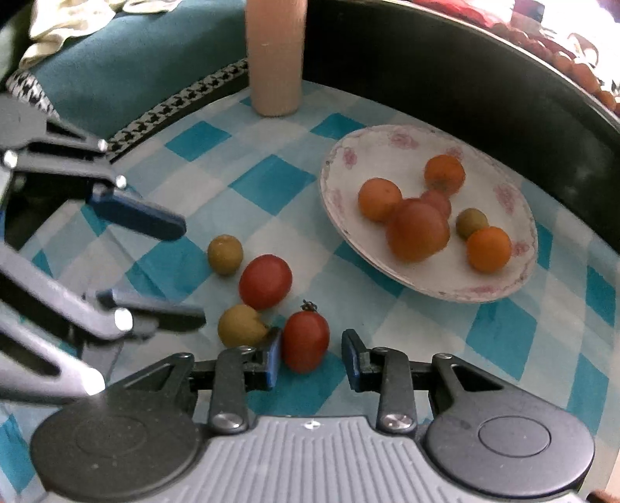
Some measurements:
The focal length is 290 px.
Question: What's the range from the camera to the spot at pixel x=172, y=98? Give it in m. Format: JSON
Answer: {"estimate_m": 0.260}

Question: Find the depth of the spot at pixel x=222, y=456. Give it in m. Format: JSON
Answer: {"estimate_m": 0.042}

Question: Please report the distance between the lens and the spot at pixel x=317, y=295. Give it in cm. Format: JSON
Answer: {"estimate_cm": 18.5}

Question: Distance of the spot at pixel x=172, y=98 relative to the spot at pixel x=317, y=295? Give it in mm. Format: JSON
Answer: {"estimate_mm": 278}

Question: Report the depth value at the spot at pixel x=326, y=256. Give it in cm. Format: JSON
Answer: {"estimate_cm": 20.1}

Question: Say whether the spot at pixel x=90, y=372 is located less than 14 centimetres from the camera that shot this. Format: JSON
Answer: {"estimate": true}

